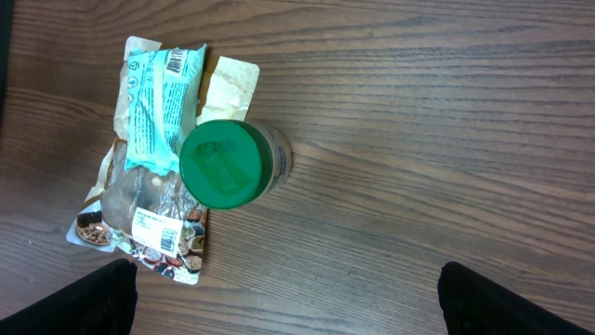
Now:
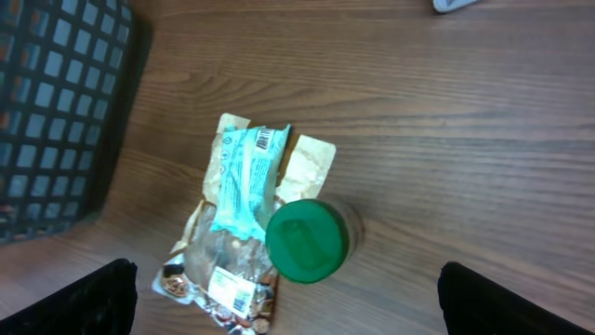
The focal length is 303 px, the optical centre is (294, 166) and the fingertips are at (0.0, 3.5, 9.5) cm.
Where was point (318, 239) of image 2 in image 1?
[236, 160]
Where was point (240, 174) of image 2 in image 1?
[151, 102]
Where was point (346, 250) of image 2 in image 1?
[269, 171]
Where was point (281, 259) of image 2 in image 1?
[198, 186]
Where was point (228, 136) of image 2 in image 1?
[134, 60]
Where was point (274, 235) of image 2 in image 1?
[189, 161]
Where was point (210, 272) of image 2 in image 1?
[131, 214]
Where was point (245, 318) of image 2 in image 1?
[176, 257]
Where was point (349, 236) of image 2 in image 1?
[272, 157]
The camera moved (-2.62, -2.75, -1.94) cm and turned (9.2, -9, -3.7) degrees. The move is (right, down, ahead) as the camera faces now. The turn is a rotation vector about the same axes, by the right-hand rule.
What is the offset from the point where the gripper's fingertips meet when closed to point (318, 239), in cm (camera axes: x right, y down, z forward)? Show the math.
Match in image 1: (236, 160)
Lens distortion: small
With the camera's turn undone = (236, 160) rotated by (-9.2, 9, 3.7) degrees = (283, 206)
Shift in x = 283 - 318 = -35 px
Pixels from centre = 283 - 294 = -11 px
Depth = (focal length · move right - pixels from centre · move ahead) / shift = (303 · (-2.62) - (-11) · (-1.94)) / (-35) = (-793.86 - 21.34) / (-35) = -815.2 / (-35) = 23.3 cm
Right of the camera = (x - centre x) · depth / focal length = (318 - 294) · 23.3 / 303 = 1.8 cm
Down from the camera = (y - centre y) · depth / focal length = (239 - 166) · 23.3 / 303 = 5.6 cm
From the fingertips = (right, down, depth) - fingertips = (1.8, 5.6, 23.3) - (0.0, 3.5, 9.5) = (1.8, 2.1, 13.8) cm
Between the fingers? no
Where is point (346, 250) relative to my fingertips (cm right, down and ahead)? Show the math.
Match in image 1: (269, 171)
Lens distortion: small
With the camera's turn undone = (269, 171) rotated by (-9.2, 9, 3.7) degrees = (315, 220)
Shift in x = 315 - 346 = -31 px
Pixels from centre = 315 - 294 = 21 px
Depth = (focal length · move right - pixels from centre · move ahead) / shift = (303 · (-2.62) - 21 · (-1.94)) / (-31) = (-793.86 - (-40.74)) / (-31) = -753.12 / (-31) = 24.3 cm
Right of the camera = (x - centre x) · depth / focal length = (346 - 294) · 24.3 / 303 = 4.2 cm
Down from the camera = (y - centre y) · depth / focal length = (250 - 166) · 24.3 / 303 = 6.7 cm
From the fingertips = (right, down, depth) - fingertips = (4.2, 6.7, 24.3) - (0.0, 3.5, 9.5) = (4.2, 3.2, 14.8) cm
Between the fingers? no
